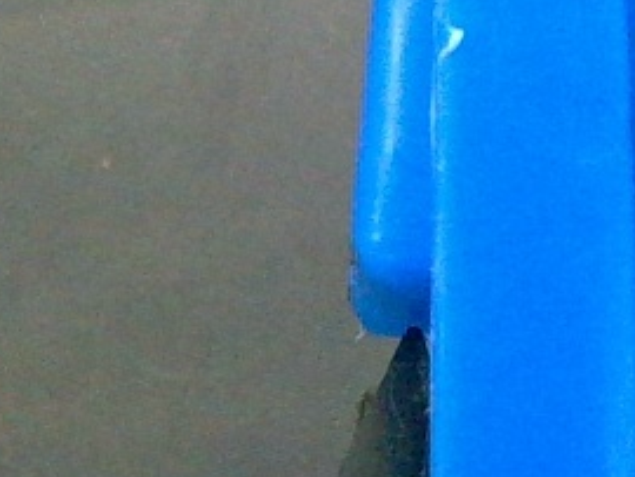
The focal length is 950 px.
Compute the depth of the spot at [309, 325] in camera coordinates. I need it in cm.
About 47.3 cm.
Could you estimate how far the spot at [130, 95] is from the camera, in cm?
About 63.3 cm.
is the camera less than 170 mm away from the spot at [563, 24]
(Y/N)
Y.
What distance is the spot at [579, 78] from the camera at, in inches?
About 2.7 in.
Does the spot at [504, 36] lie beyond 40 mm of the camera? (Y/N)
Y.
